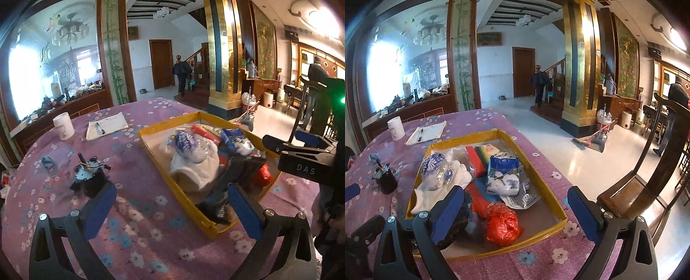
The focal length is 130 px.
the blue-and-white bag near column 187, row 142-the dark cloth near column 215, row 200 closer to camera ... the dark cloth
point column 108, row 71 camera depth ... 110.1 centimetres
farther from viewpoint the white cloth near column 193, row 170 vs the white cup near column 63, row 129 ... the white cup
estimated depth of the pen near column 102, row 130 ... 45.8 centimetres
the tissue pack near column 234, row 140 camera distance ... 26.5 centimetres
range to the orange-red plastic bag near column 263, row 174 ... 18.9 centimetres
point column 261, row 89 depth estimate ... 249.7 centimetres
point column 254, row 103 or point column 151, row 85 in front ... point column 254, row 103
